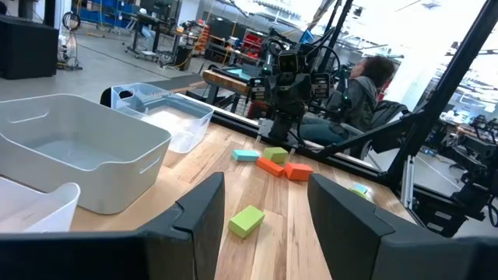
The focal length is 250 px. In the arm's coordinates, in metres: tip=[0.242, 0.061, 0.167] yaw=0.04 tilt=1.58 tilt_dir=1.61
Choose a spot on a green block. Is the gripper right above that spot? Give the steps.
Green block: at (246, 221)
Spot straight below the gripper: below the image
Gap right in the image ~ 0.036 m
Gap up in the image ~ 0.202 m
Image right, in the arm's axes = (cos(yaw), sin(yaw)) = (cos(0.04), sin(0.04)) = (0.999, 0.040)
Image up, in the arm's axes = (-sin(yaw), cos(yaw)) = (-0.040, 0.999)
Move = gap right * image right + gap up * image up = 0.036 * (0.999, 0.040) + 0.202 * (-0.040, 0.999) = (0.028, 0.203) m
Target = tip + move = (0.242, 0.061) + (0.028, 0.203) = (0.270, 0.264) m
Length of the move = sqrt(0.028**2 + 0.203**2) = 0.205 m
Lined up (within 0.02 m)? 0.205 >= 0.02, so no
